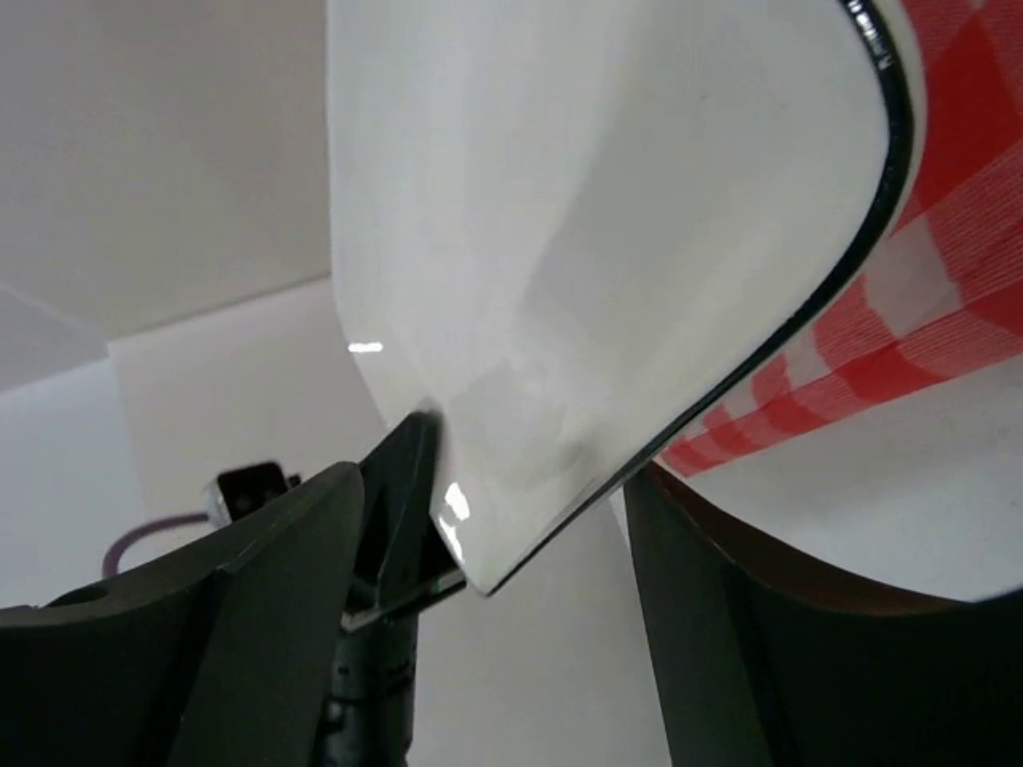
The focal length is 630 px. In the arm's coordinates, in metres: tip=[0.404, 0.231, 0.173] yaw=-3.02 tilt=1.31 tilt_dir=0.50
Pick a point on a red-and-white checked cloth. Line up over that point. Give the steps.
Red-and-white checked cloth: at (932, 310)
Where the gripper would land: (968, 329)
Error right in the image ≈ -0.009 m
Error up in the image ≈ -0.005 m, after correcting for the viewing angle (in raw pixels, the point is above the landing spot)
Image right, in the arm's axes = (cos(yaw), sin(yaw)) = (cos(-3.02), sin(-3.02)) = (-0.993, -0.121)
Image up, in the arm's axes = (-sin(yaw), cos(yaw)) = (0.121, -0.993)
Move = error right · image right + error up · image up = -0.009 · (-0.993, -0.121) + (-0.005) · (0.121, -0.993) = (0.008, 0.006) m
New position = tip + move = (0.404, 0.231) + (0.008, 0.006) = (0.412, 0.237) m
Distance to move = √(0.008² + 0.006²) = 0.010 m
Lined up already (within 0.02 m)? 0.010 < 0.02, so yes
